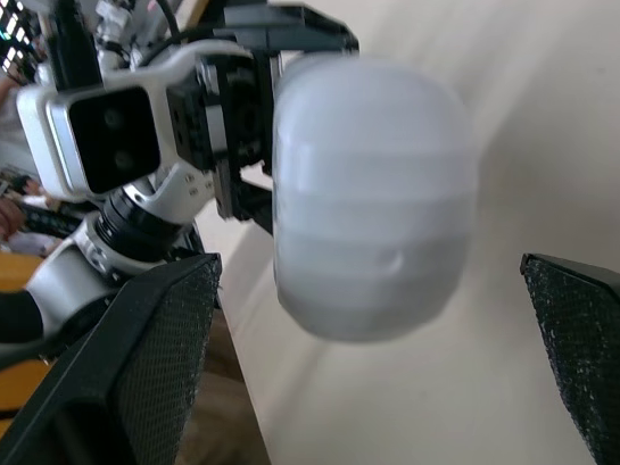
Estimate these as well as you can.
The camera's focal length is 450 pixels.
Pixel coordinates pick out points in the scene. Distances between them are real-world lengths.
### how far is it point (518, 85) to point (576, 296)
~20.0 cm.

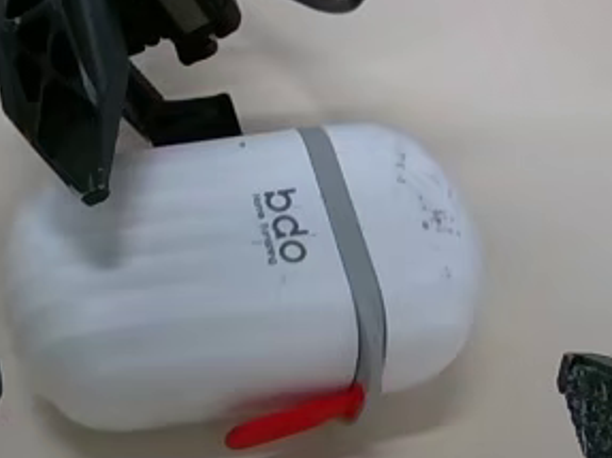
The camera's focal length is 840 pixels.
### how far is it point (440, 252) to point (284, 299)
~4.0 cm.

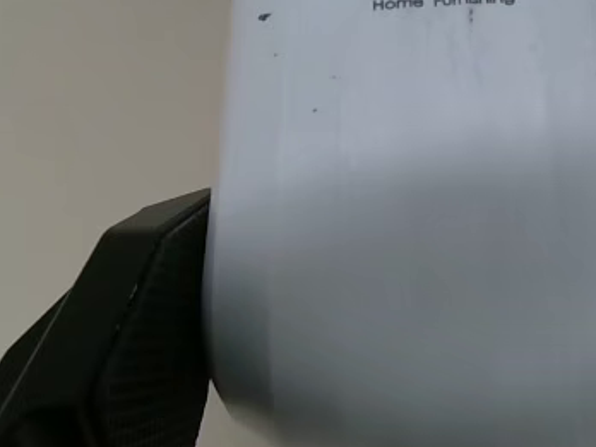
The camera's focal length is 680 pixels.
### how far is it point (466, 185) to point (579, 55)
~2.4 cm.

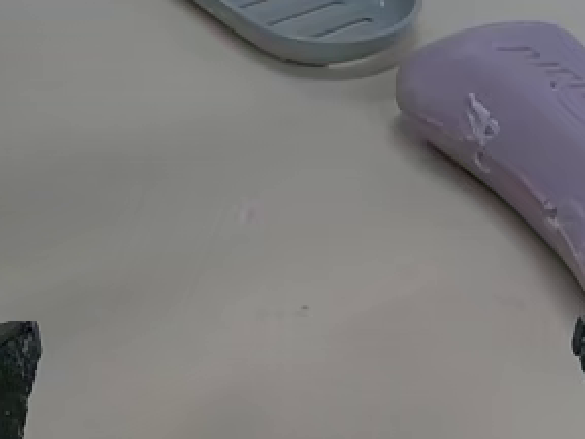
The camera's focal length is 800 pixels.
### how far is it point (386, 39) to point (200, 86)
~5.3 cm.

